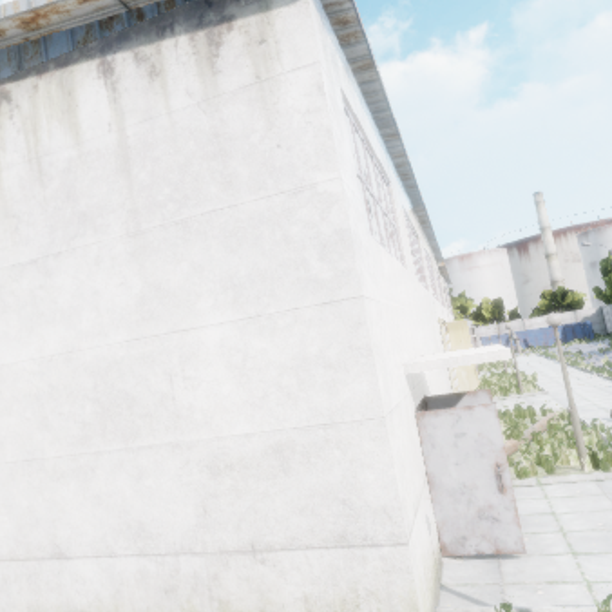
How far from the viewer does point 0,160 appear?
785cm

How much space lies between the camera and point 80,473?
731 centimetres

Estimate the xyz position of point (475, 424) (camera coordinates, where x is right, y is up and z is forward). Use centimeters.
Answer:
(247, -177, 903)

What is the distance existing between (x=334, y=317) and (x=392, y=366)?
1.57 meters

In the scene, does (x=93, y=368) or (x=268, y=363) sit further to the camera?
(x=93, y=368)

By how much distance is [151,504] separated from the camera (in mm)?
7031

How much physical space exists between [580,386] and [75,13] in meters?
27.6

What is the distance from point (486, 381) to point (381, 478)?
103 feet

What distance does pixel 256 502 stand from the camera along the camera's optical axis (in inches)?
263

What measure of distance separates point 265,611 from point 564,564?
4435 millimetres

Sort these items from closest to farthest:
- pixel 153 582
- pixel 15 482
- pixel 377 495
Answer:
1. pixel 377 495
2. pixel 153 582
3. pixel 15 482

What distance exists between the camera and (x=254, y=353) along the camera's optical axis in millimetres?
6768

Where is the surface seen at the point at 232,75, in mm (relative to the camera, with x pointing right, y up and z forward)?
(-927, 2810, 6977)

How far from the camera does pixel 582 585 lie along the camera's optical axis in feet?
25.5

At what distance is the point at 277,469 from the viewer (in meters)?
6.64

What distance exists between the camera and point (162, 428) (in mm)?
7034

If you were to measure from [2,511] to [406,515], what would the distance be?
5.42 m

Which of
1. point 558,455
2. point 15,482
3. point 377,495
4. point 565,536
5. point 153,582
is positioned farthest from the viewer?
point 558,455

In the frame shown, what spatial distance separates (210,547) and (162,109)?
544 cm

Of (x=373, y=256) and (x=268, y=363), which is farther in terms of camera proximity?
(x=373, y=256)

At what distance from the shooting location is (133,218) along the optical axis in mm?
7257

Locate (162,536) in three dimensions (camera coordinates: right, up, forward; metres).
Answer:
(-1.80, -2.84, 6.98)
